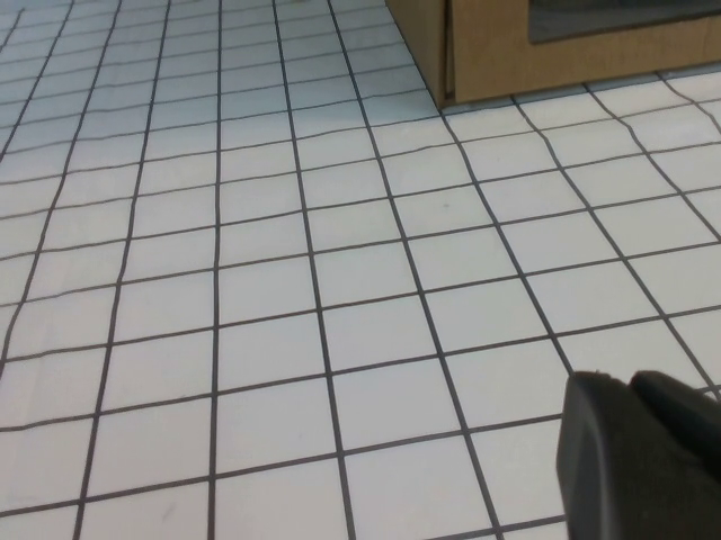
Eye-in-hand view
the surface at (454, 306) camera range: 30.6 centimetres
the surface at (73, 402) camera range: 28.6 centimetres
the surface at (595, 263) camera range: 31.8 centimetres
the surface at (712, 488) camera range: 8.1 centimetres
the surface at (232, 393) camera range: 28.1 centimetres
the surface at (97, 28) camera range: 59.4 centimetres
